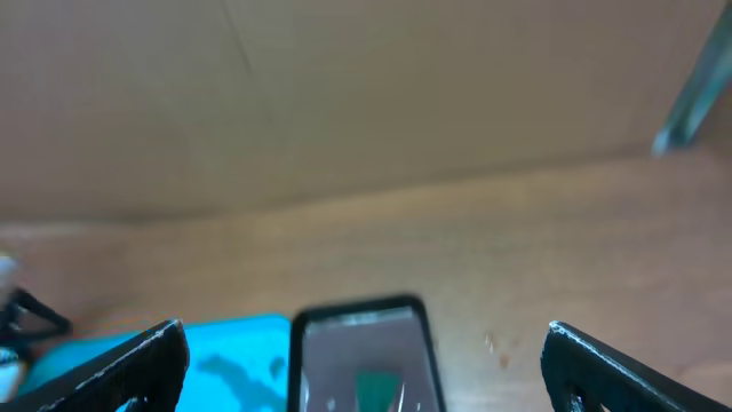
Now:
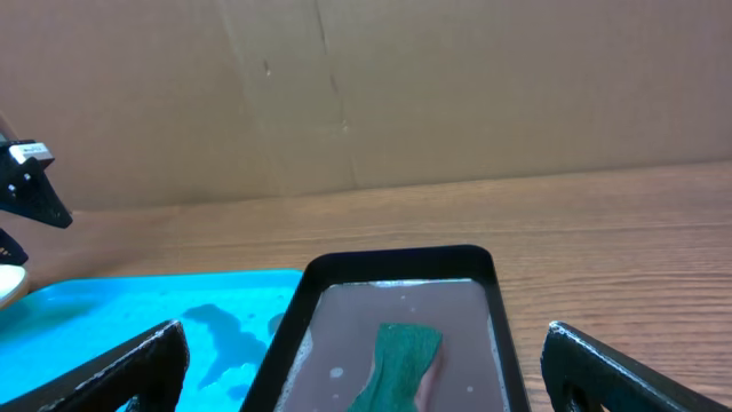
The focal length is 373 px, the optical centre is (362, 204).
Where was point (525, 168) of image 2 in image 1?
[443, 174]
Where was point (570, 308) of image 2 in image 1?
[475, 328]
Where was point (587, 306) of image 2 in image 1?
[485, 325]
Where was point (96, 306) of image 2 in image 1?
hidden
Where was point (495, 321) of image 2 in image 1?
[429, 350]
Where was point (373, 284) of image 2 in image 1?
[340, 324]
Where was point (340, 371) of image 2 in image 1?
[333, 404]
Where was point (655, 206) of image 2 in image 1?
[534, 217]
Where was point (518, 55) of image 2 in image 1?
[435, 97]
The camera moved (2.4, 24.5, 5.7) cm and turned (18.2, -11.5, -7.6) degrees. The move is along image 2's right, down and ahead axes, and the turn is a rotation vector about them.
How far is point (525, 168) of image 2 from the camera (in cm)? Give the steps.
Same point in image 1: (443, 174)
Lens distortion: small
Corrected for the turn = (443, 174) rotated by (-18.2, 11.5, 7.6) degrees = (526, 314)
Disparity in y = 314 - 168 = 146 px
Pixels from centre = 314 - 204 = 110 px
Depth = (focal length * move down - pixels from centre * move ahead) / disparity = (373 * 24.5 - 110 * 5.7) / 146 = (9138.5 - 627) / 146 = 8511.5 / 146 = 58.3 cm
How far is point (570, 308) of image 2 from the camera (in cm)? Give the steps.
Same point in image 1: (475, 328)
Lens distortion: small
Corrected for the turn = (475, 328) rotated by (-18.2, 11.5, 7.6) degrees = (564, 528)
Disparity in y = 528 - 308 = 220 px
Pixels from centre = 528 - 204 = 324 px
Depth = (focal length * move down - pixels from centre * move ahead) / disparity = (373 * 24.5 - 324 * 5.7) / 220 = (9138.5 - 1846.8) / 220 = 7291.7 / 220 = 33.1 cm
